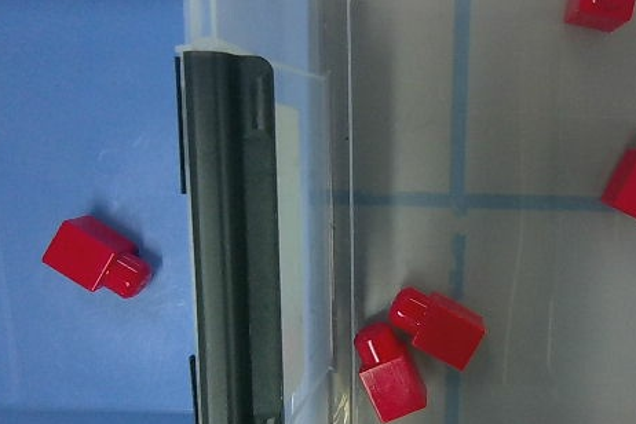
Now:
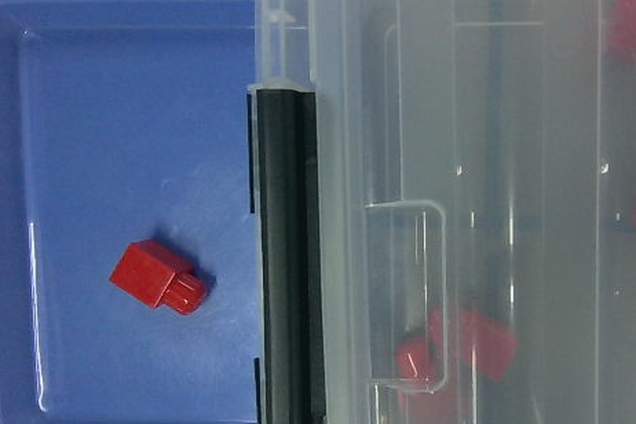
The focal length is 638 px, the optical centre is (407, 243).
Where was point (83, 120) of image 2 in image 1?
[10, 84]
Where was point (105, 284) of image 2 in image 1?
[38, 265]
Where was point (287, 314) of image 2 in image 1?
[223, 308]
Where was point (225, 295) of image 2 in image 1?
[171, 276]
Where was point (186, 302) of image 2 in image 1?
[128, 284]
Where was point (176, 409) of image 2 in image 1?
[122, 398]
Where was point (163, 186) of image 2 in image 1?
[101, 158]
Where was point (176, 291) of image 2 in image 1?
[117, 272]
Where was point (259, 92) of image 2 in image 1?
[187, 55]
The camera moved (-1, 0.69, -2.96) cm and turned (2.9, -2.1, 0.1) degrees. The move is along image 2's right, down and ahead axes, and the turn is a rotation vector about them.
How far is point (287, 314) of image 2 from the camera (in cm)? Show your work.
In image 1: (223, 308)
Lens distortion: small
Without the rotation = (223, 308) rotated by (-2.9, 2.1, -0.1) degrees = (247, 340)
Shift in x = 247 - 287 = -40 px
Pixels from centre = 247 - 407 = -160 px
Depth = (focal length × move right - pixels from centre × move ahead) / shift = (638 × (-1) - (-160) × (-2.96)) / (-40) = (-638 - 473.6) / (-40) = -1111.6 / (-40) = 27.8 cm
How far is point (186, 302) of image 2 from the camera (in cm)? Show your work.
In image 1: (128, 284)
Lens distortion: small
Without the rotation = (128, 284) rotated by (-2.9, 2.1, -0.1) degrees = (154, 316)
Shift in x = 154 - 186 = -32 px
Pixels from centre = 154 - 407 = -253 px
Depth = (focal length × move right - pixels from centre × move ahead) / shift = (638 × (-1) - (-253) × (-2.96)) / (-32) = (-638 - 748.88) / (-32) = -1386.88 / (-32) = 43.3 cm
